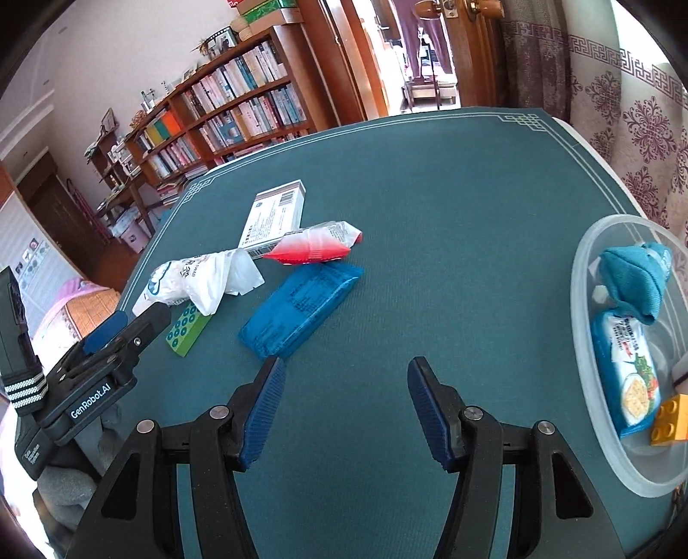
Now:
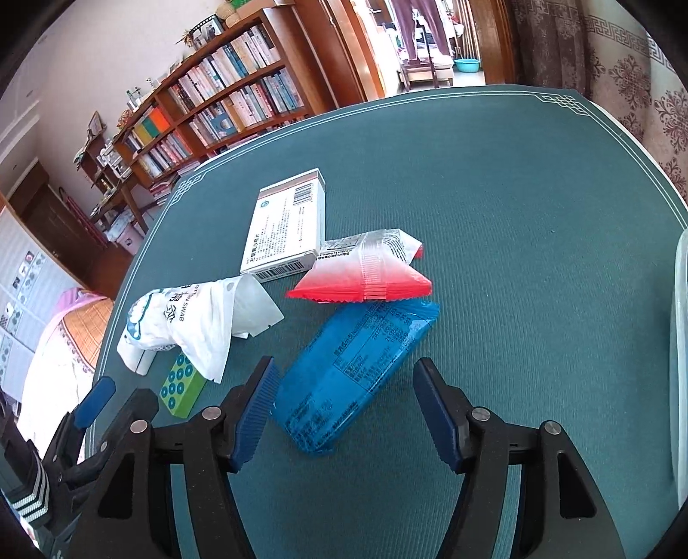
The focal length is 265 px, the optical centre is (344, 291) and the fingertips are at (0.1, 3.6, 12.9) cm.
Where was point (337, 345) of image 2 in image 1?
[292, 290]
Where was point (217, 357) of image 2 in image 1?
[214, 302]
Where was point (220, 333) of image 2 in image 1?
[219, 286]
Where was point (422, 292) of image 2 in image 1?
[343, 254]
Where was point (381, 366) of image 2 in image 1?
[318, 303]
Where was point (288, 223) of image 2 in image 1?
[274, 218]
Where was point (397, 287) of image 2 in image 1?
[329, 252]
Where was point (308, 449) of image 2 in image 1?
[265, 356]
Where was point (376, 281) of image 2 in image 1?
[316, 249]
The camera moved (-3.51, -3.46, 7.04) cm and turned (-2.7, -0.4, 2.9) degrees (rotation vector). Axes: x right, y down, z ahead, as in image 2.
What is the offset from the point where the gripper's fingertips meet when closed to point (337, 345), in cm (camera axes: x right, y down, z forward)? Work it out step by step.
In image 1: (292, 290)
Lens distortion: small
With the camera's turn undone = (292, 290) rotated by (2.7, 0.4, -2.9) degrees = (294, 280)
Disparity in y = 280 - 345 = -65 px
Pixels from centre = 280 - 291 = -11 px
Depth = (focal length × move down - pixels from centre × move ahead) / disparity = (265 × (-3.46) - (-11) × 7.04) / (-65) = (-916.9 - (-77.44)) / (-65) = -839.46 / (-65) = 12.9 cm
Right of the camera = (x - centre x) × depth / focal length = (337 - 344) × 12.9 / 265 = -0.3 cm
Down from the camera = (y - centre y) × depth / focal length = (345 - 291) × 12.9 / 265 = 2.6 cm
From the fingertips = (right, down, depth) - fingertips = (-0.3, 2.6, 12.9) - (0.1, 3.6, 12.9) = (-0.4, -1.0, 0.0) cm
Would the fingertips close on that exact spot? yes
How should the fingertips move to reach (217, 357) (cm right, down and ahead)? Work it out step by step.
In image 1: (214, 302)
Lens distortion: too large to triangulate
Estimated depth ≈ 13.7 cm
Right of the camera ≈ -7.4 cm
Down from the camera ≈ 3.9 cm
From the fingertips = (right, down, depth) - fingertips = (-7.4, 3.9, 13.7) - (0.1, 3.6, 12.9) = (-7.5, 0.3, 0.8) cm
Would the fingertips close on that exact spot? no
